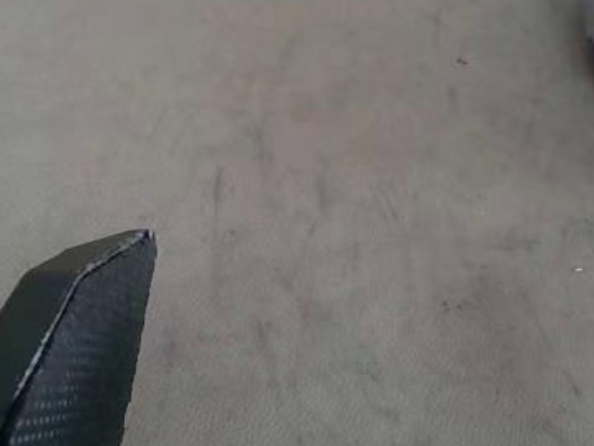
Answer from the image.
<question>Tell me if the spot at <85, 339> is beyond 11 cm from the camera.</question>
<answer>no</answer>
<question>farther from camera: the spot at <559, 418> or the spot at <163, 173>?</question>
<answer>spot at <163, 173></answer>
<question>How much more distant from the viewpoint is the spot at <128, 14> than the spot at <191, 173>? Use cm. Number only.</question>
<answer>2.0</answer>
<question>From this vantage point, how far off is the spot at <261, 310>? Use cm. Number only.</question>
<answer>10.4</answer>
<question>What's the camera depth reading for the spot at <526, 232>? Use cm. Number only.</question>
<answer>11.7</answer>
